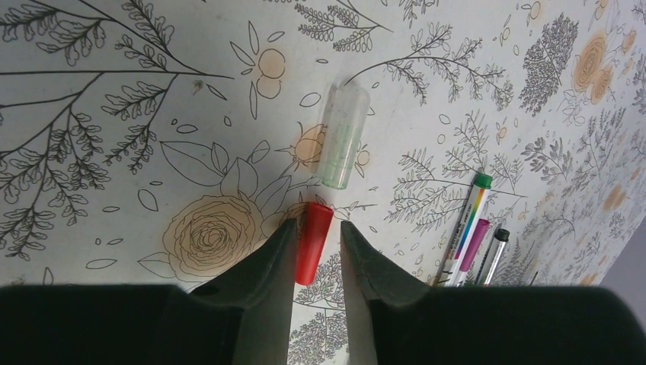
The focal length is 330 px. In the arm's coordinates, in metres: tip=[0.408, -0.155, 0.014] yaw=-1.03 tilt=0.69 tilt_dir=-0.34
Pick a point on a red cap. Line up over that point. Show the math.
Red cap: pixel (314, 244)
Where the gripper would land: (319, 226)
Gap right in the picture: about -0.003 m
Gap up in the picture: about -0.009 m
Picture right, in the arm's axes = (cos(yaw), sin(yaw)) = (cos(-1.03), sin(-1.03)) = (0.515, -0.857)
Picture up, in the arm's axes = (-sin(yaw), cos(yaw)) = (0.857, 0.515)
Move = gap right * picture right + gap up * picture up = -0.003 * (0.515, -0.857) + (-0.009) * (0.857, 0.515) = (-0.009, -0.002) m
Goal = tip + move = (0.408, -0.155) + (-0.009, -0.002) = (0.399, -0.157) m
Distance to move = sqrt((-0.009)^2 + (-0.002)^2) = 0.009 m
Already lined up (within 0.02 m)? 0.009 < 0.02, so yes
